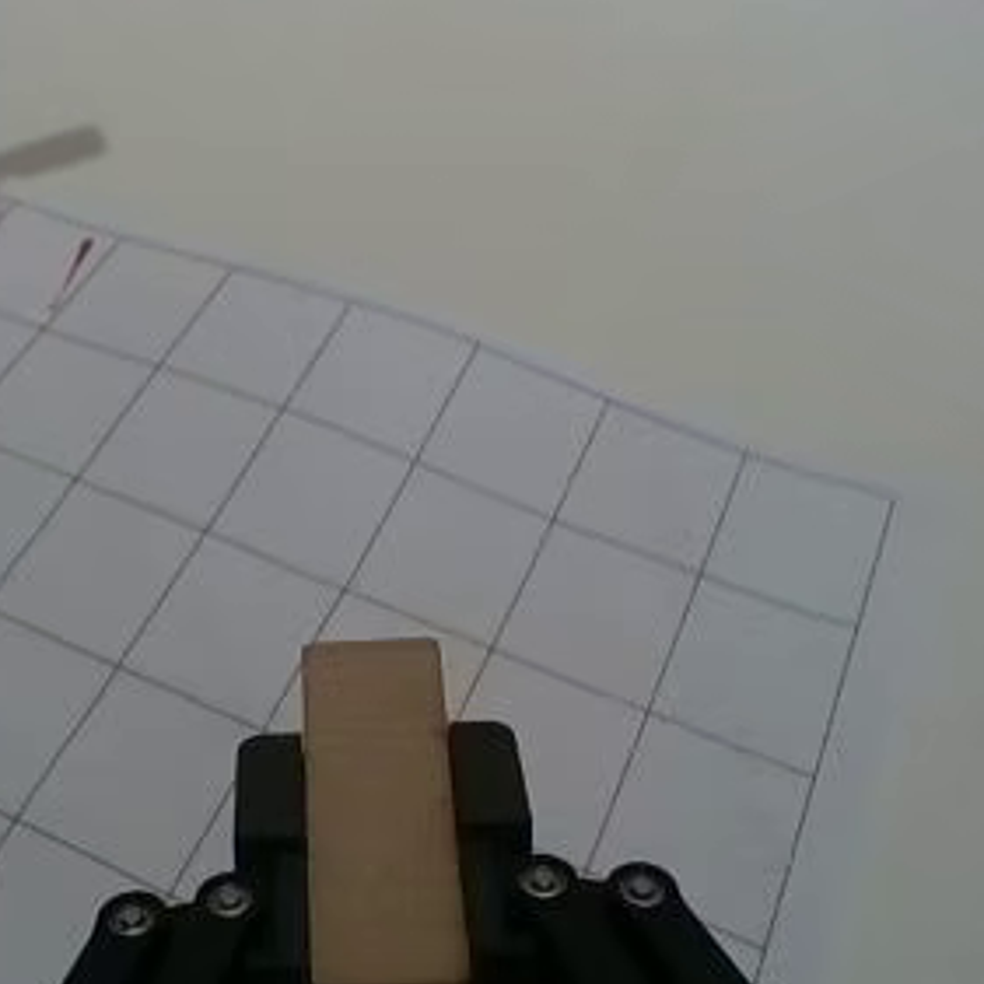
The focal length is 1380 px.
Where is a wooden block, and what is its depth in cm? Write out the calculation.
Position in the image: (379, 803)
Edges: (311, 848), (454, 844)
Span in pixels = √((454 − 311)² + (848 − 844)²) = 143 px
True span ≈ 1.6 cm
Distance = focal length × true span ÷ span in pixels = 1380 × 1.6 ÷ 143 = 15.4 cm
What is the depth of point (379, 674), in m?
0.167
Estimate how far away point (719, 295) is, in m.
0.267
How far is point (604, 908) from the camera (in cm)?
14.4
